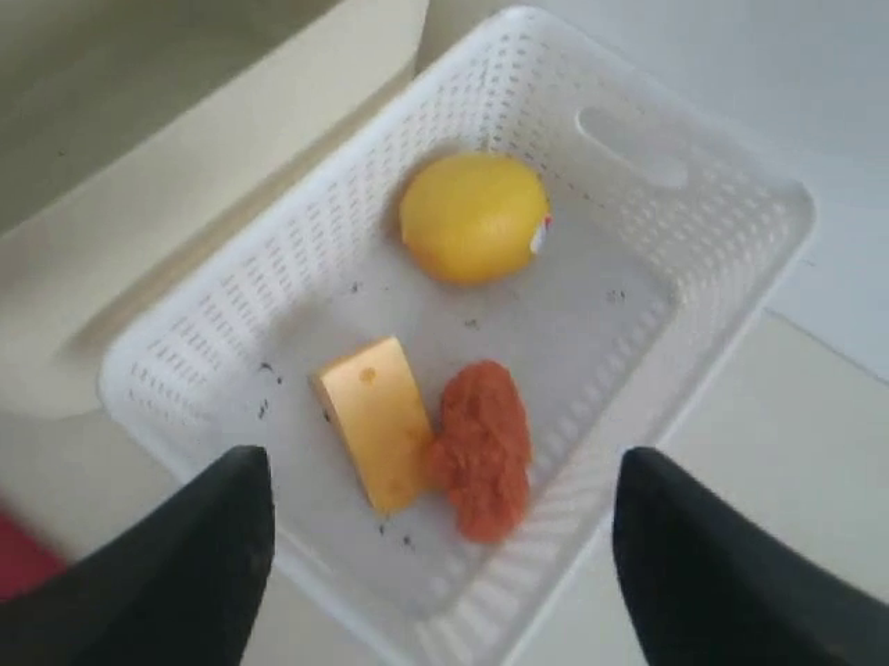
In the image, should the yellow cheese wedge move up or down to reach the white basket near (674, 235)?
A. down
B. up
B
Tell me whether the yellow cheese wedge is left or right of the white basket near (674, 235) in the image.
A. right
B. left
B
Does the yellow cheese wedge have a width below 2.1 cm?
A. Yes
B. No
B
